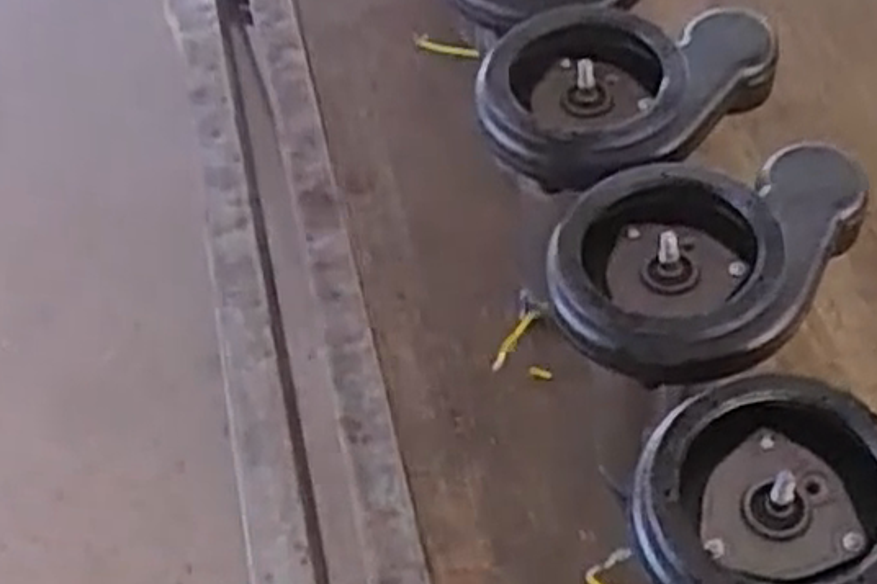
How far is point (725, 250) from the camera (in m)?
0.529
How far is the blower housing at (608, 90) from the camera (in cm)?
62.4
